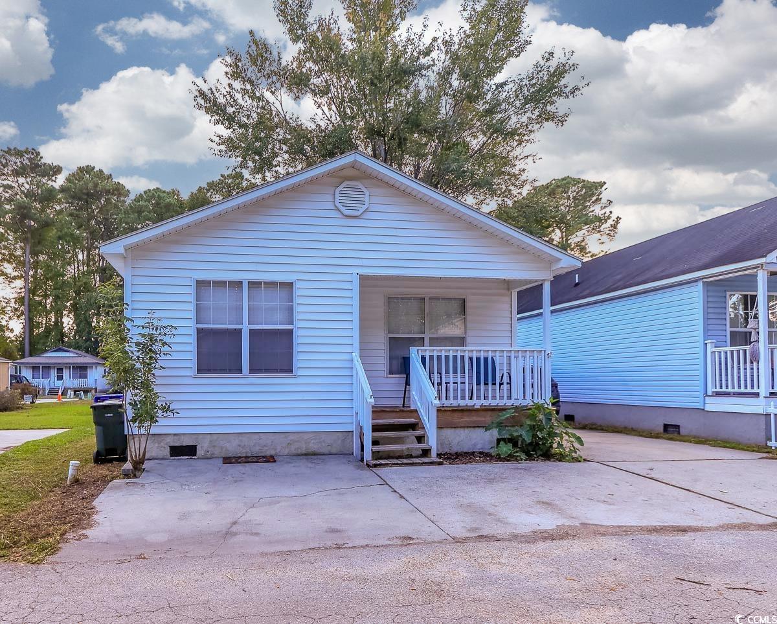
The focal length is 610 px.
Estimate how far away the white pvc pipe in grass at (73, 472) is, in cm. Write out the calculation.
Opposite edges: (74, 460), (71, 484)
Real size ≈ 28.4 cm
Apparent size = √((74 − 71)² + (484 − 460)²) = 24 px
Distance = focal length × real size / apparent size = 610 × 28.4 / 24 = 721.8 cm
